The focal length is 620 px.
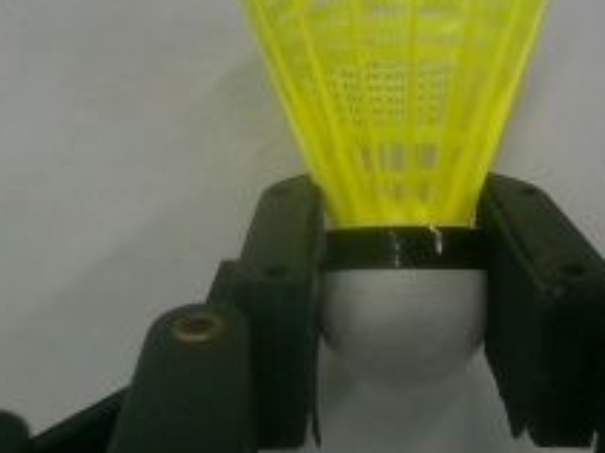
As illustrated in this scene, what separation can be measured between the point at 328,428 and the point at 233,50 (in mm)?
85

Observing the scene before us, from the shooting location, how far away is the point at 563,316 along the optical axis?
66 millimetres

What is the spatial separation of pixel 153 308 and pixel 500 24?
7.7 cm

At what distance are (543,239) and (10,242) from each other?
0.093 meters

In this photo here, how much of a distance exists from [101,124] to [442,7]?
8.1 centimetres

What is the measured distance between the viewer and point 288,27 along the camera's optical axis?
7.9cm

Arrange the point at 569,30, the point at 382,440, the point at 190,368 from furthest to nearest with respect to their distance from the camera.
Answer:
the point at 569,30, the point at 382,440, the point at 190,368

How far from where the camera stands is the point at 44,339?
111mm

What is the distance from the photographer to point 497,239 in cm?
8.1

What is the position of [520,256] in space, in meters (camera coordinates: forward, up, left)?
(0.074, -0.004, -0.026)

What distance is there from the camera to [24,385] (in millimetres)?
108

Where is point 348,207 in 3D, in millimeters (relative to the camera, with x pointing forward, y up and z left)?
(82, 3, -6)

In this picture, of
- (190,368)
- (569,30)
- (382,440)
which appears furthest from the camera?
(569,30)

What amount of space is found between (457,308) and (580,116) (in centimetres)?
9.6

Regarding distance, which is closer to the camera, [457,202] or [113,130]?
[457,202]

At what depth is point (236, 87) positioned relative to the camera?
0.454ft

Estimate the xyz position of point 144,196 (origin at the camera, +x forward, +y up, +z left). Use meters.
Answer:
(0.125, 0.006, 0.031)

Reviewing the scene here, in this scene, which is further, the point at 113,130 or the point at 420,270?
the point at 113,130

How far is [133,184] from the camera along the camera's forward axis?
0.125 meters

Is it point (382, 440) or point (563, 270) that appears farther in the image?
point (382, 440)

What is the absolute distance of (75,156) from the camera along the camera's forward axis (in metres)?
0.126

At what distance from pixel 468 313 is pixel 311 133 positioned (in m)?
0.031

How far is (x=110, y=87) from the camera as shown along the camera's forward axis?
0.133 metres
